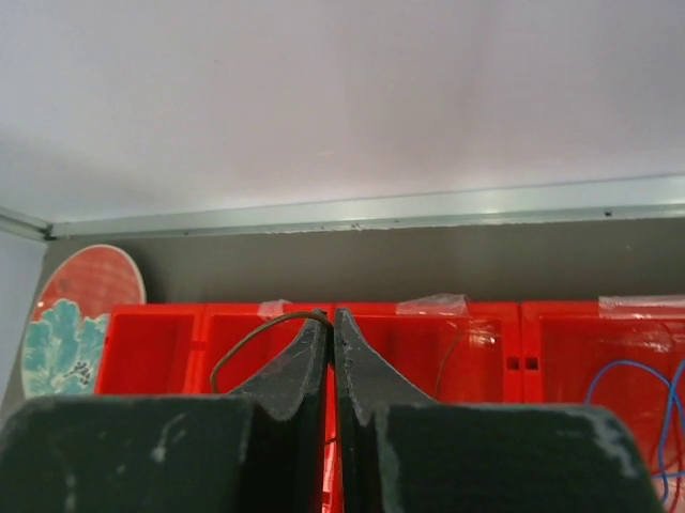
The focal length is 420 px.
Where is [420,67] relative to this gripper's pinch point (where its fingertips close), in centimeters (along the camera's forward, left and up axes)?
(8.7, -4.8, 12.9)

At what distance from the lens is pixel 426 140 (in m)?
0.31

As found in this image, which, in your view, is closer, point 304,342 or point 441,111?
point 304,342

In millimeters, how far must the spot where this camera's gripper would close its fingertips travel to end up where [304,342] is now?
41

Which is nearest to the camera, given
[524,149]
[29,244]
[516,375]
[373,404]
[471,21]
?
[373,404]

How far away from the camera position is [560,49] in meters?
0.21

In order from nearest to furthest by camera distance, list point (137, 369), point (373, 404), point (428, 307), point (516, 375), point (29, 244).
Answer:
point (373, 404)
point (516, 375)
point (428, 307)
point (137, 369)
point (29, 244)

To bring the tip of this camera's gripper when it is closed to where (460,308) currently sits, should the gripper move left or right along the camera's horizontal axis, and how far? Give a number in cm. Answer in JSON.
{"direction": "right", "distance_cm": 7.5}

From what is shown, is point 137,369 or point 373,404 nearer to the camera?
point 373,404

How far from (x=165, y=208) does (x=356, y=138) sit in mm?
314

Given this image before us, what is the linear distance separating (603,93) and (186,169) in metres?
0.34

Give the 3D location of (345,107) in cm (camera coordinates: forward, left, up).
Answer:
(28.1, -0.2, 10.3)

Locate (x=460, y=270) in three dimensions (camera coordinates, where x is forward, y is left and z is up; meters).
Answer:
(0.344, -0.097, -0.009)

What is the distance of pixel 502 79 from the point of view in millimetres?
236

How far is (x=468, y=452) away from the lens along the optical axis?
0.102 ft

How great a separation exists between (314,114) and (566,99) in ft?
0.52

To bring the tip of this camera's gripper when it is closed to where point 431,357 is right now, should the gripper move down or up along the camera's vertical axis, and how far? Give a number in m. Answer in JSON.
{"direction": "down", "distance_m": 0.057}

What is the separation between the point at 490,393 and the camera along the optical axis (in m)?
0.30

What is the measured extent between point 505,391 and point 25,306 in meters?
0.71

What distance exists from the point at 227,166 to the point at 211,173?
0.03 metres

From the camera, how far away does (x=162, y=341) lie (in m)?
0.43

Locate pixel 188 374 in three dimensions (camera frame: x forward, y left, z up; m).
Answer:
(0.334, 0.123, -0.092)

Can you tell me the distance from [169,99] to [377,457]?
0.32 m

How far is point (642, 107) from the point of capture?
243 mm

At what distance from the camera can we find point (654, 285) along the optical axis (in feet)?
0.93

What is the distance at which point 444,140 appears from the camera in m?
0.30

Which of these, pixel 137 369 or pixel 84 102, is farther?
pixel 137 369
